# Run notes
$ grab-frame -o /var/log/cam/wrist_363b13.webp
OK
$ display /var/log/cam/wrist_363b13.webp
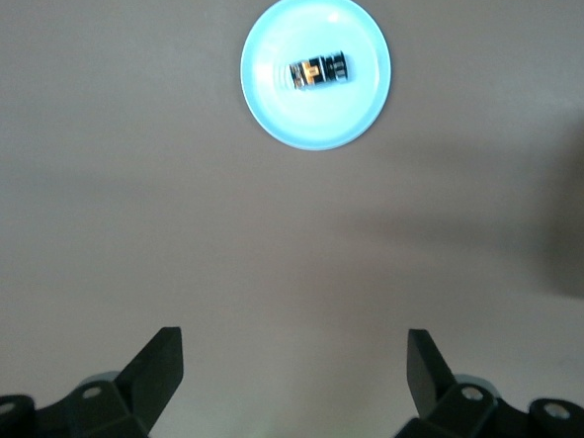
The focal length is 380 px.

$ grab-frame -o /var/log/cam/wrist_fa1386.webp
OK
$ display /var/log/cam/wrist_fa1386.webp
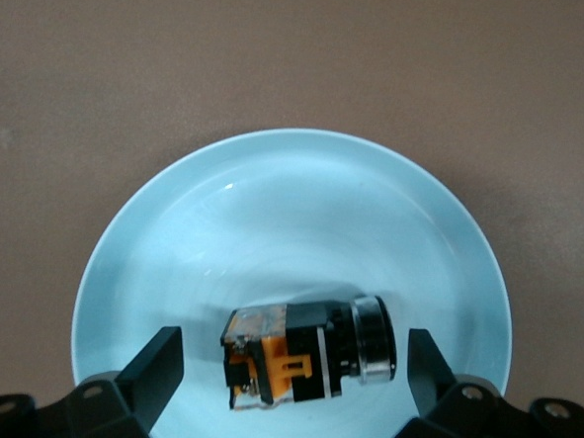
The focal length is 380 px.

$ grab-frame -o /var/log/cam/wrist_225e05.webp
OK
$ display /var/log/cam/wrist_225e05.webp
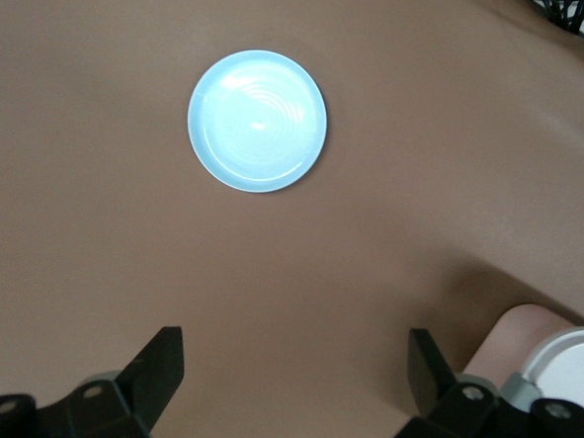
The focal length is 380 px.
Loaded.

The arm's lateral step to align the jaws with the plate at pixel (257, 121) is 7 cm to the left.
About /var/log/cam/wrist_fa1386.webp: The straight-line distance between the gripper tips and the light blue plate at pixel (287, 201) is 6 cm.
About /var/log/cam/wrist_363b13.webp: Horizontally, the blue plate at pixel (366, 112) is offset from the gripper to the right.
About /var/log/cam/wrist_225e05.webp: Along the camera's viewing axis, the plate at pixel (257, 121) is 52 cm out.
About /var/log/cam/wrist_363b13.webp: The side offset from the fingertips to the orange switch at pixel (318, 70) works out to 1 cm to the right.
